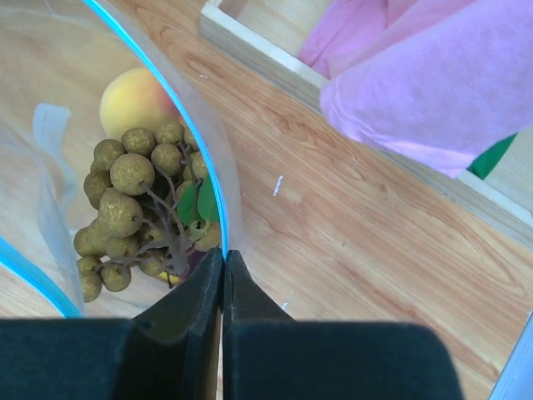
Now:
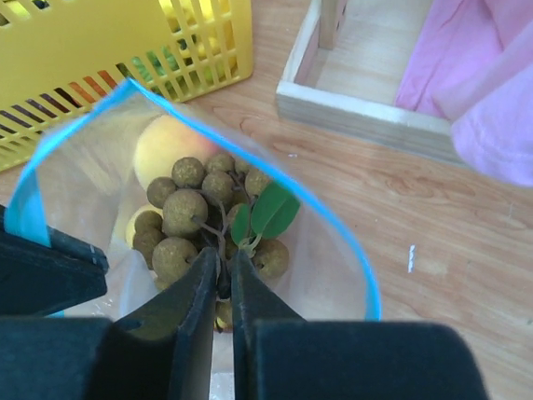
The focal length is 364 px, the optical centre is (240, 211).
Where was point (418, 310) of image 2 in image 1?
[273, 225]
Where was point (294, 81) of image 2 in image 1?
[219, 7]
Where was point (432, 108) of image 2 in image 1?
[324, 68]
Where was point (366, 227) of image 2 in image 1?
[250, 154]
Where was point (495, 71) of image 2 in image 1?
[366, 53]
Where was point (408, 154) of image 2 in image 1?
[297, 101]
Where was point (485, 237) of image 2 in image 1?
[333, 180]
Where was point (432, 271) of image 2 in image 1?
[290, 198]
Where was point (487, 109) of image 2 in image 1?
[344, 79]
